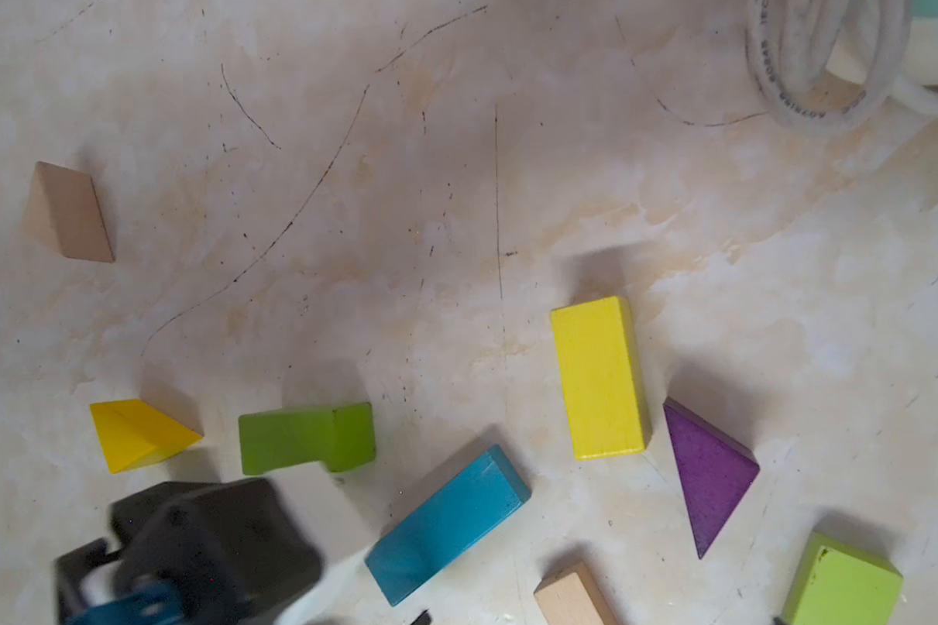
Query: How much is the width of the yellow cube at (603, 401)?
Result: about 0.032 meters
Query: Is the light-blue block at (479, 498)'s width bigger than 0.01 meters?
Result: yes
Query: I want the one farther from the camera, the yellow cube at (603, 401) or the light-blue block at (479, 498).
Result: the light-blue block
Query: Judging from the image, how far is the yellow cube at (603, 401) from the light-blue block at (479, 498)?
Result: about 0.078 meters
